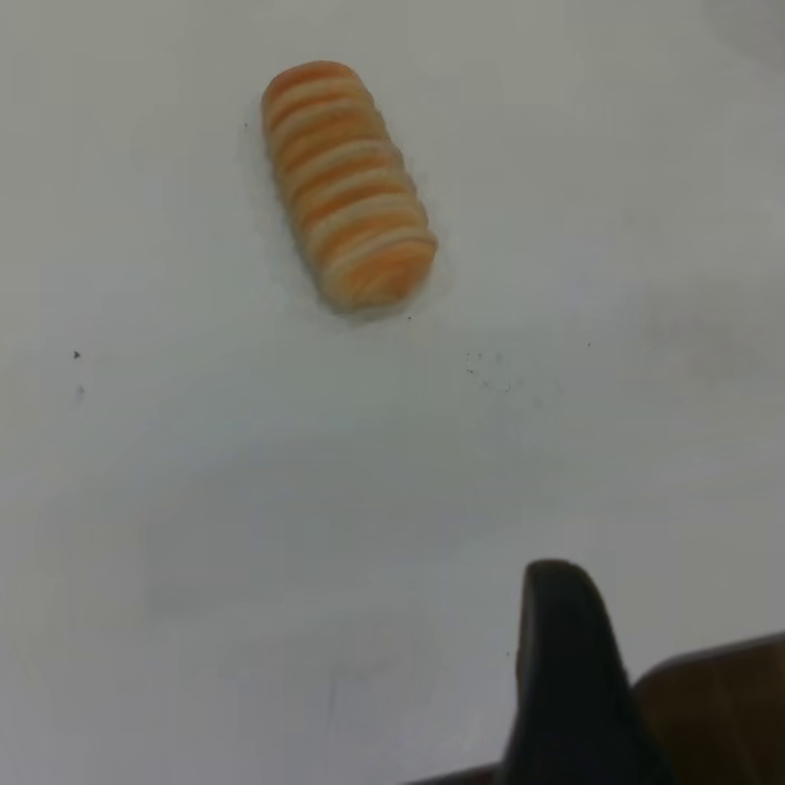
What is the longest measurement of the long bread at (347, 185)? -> roughly 4.9 in
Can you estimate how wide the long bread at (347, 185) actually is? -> roughly 2.3 in
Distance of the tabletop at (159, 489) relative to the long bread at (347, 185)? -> roughly 6.2 in
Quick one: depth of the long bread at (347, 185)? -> roughly 17.6 in
